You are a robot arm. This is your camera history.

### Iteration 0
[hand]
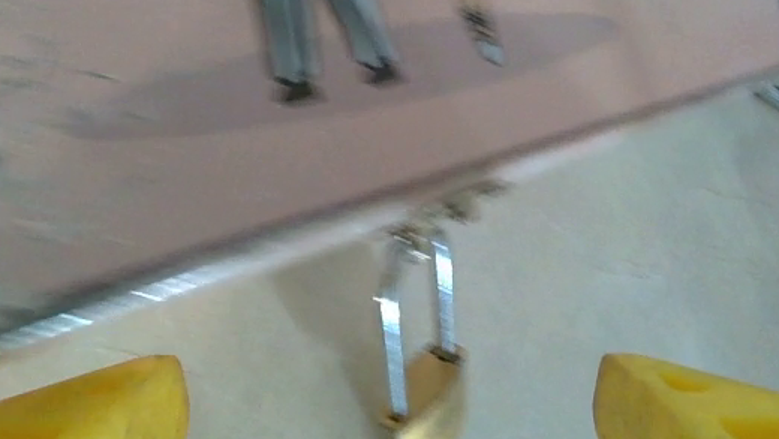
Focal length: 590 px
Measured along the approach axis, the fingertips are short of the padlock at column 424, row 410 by 0.032 m.
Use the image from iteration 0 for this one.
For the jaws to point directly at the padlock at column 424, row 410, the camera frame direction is down.
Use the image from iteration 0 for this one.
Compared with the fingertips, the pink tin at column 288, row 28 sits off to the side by 0.015 m left.

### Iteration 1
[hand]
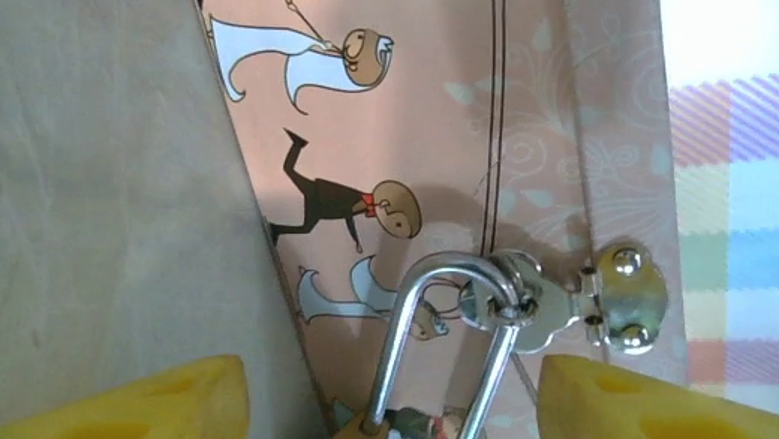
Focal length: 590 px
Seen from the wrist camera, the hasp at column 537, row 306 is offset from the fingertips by 0.031 m right.
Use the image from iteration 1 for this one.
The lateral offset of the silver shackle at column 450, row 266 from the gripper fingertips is 0.012 m right.
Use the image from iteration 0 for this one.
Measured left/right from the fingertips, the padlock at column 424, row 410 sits 0.009 m right.
